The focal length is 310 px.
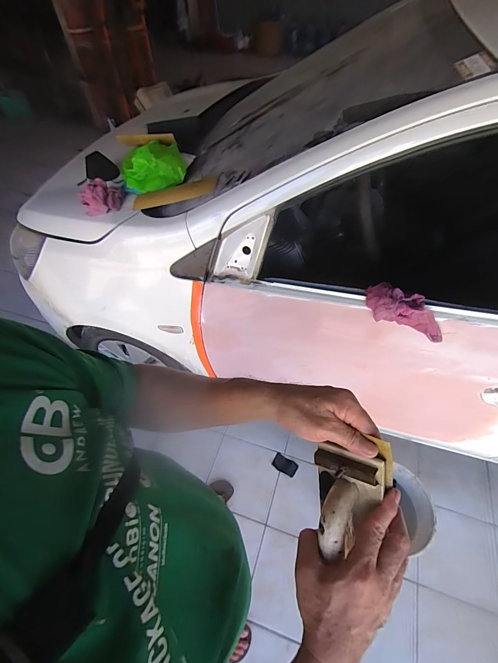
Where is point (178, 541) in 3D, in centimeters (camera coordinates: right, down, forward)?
(-7.1, 21.2, 31.8)

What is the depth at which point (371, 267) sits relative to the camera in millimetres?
1607

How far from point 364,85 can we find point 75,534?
1273 mm

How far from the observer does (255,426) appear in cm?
158.7

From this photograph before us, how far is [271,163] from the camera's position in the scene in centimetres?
73.4

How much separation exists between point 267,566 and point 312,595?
1102mm

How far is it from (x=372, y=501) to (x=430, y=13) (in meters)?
1.30

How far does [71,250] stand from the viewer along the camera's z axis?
1.08 metres

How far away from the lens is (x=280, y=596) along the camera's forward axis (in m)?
1.12

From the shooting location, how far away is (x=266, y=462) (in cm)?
148.4

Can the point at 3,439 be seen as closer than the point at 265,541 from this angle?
Yes

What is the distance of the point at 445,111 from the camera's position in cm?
55.6

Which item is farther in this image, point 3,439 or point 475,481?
point 475,481

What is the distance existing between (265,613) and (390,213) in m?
1.66

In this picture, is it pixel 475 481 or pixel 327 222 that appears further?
pixel 475 481

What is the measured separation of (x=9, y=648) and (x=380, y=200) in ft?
4.27

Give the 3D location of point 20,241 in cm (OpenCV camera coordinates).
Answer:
(-86.1, -34.1, 118.5)

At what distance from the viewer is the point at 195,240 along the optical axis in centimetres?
92.5

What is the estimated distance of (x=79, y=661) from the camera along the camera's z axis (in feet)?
0.57

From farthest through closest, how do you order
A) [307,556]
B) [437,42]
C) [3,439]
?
[437,42]
[307,556]
[3,439]

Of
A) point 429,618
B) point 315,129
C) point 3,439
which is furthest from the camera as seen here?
point 429,618

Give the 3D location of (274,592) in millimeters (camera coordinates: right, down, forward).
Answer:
(92, 947, 1140)

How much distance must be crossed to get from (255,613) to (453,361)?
3.545 ft
